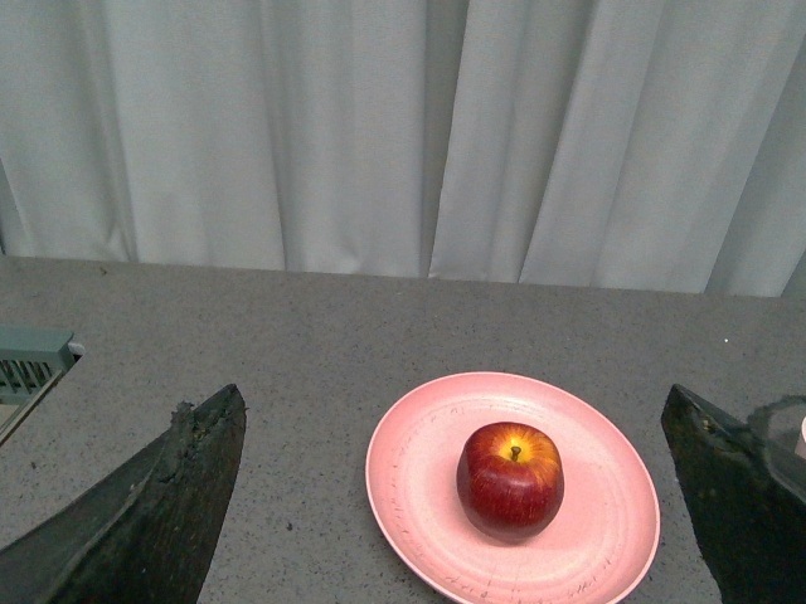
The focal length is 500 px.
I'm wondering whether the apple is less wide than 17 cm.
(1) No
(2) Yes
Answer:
(2) Yes
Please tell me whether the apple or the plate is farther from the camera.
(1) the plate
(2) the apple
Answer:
(1) the plate
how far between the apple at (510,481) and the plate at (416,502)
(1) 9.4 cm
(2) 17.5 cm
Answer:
(1) 9.4 cm
